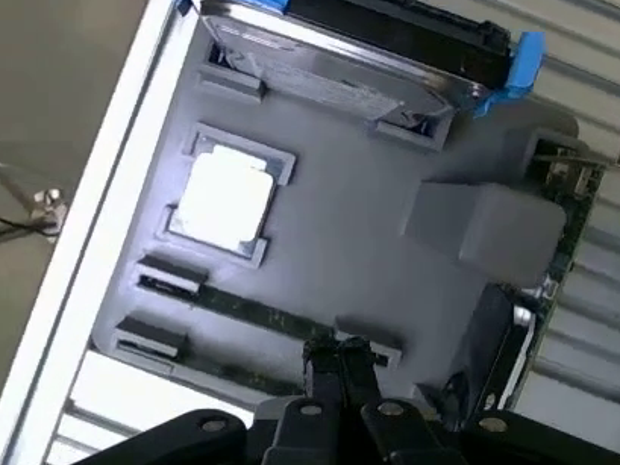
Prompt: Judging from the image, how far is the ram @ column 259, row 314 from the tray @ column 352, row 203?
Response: 7.8 centimetres

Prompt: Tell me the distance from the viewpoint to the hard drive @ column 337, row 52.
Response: Somewhere near 17.8 centimetres.

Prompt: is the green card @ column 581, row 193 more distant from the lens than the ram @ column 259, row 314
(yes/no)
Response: No.

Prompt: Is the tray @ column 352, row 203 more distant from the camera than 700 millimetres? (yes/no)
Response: No.

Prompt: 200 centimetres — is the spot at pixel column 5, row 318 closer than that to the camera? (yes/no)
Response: Yes.

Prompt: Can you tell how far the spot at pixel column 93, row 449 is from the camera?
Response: I'd estimate 34.3 centimetres.

